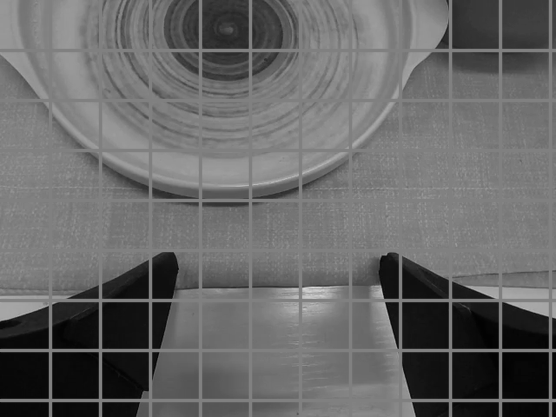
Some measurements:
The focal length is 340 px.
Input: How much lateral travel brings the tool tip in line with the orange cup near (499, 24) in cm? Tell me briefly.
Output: 11.4cm to the right or so.
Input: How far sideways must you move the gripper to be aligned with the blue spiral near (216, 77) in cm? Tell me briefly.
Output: 3.0cm to the left.
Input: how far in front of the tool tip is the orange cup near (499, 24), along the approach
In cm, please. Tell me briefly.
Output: Roughly 10.4cm.
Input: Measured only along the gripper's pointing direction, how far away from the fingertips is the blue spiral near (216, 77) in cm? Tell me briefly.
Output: Still 7.9cm.
